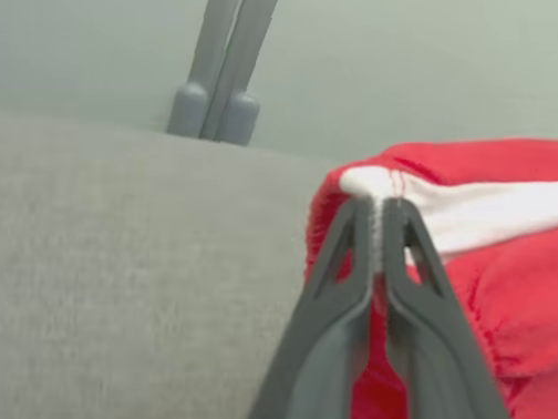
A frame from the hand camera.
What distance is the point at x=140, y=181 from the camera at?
34.4 centimeters, roughly.
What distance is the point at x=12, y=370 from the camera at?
23.3 centimeters, roughly.
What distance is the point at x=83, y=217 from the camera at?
30.5 centimeters, roughly.
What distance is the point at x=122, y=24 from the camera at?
62.7 centimeters, roughly.
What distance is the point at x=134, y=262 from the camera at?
29.0 centimeters, roughly.
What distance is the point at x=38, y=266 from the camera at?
27.3 centimeters, roughly.
